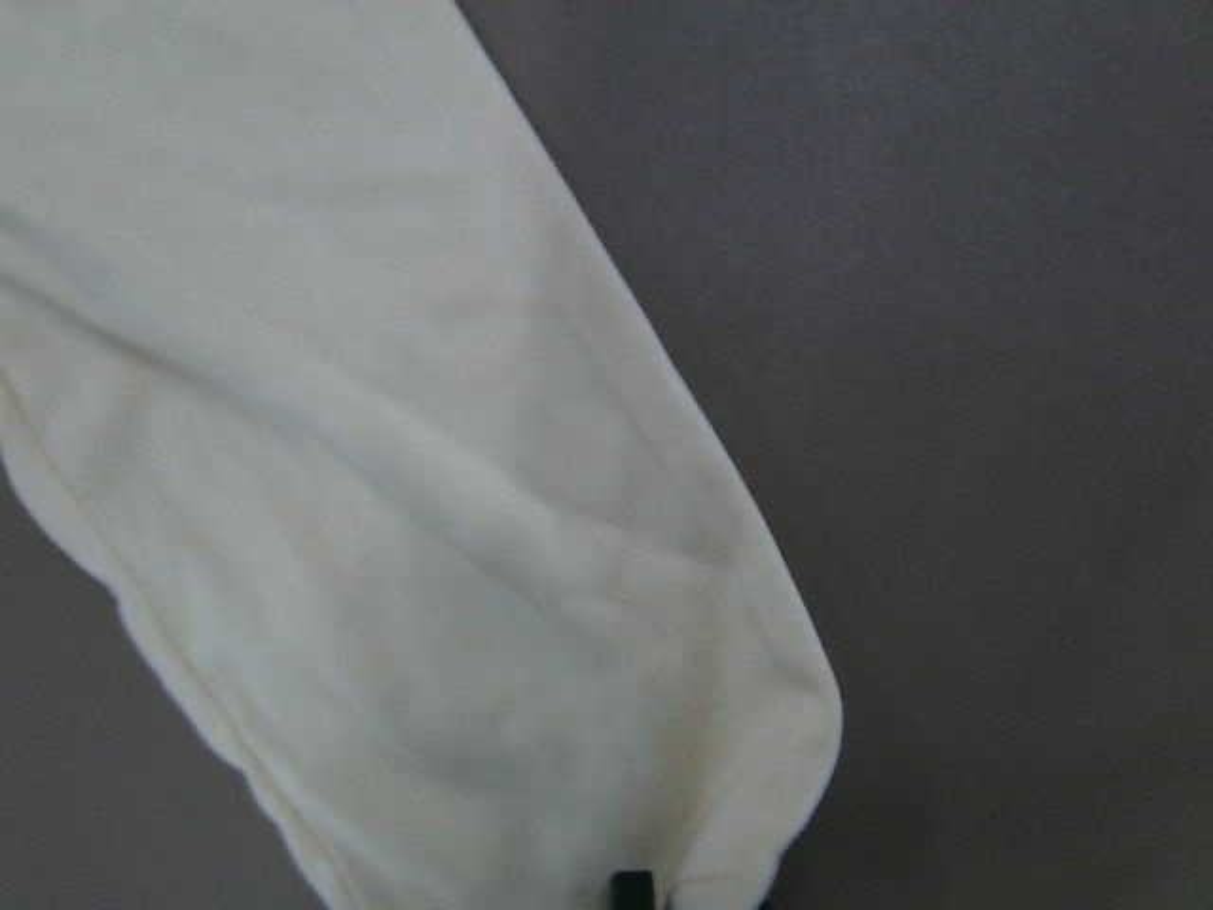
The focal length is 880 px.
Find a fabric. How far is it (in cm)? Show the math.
Pixel: (406, 503)
Opposite edges: (121, 611), (633, 300)
Size in the image = sqrt((633 - 121)^2 + (611 - 300)^2) = 599 px
True size ≈ 11.0 cm
Depth = focal length * true size / size in the image = 880 * 11.0 / 599 = 16.2 cm
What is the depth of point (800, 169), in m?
0.145
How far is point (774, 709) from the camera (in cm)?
15.0
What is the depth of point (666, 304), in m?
0.149
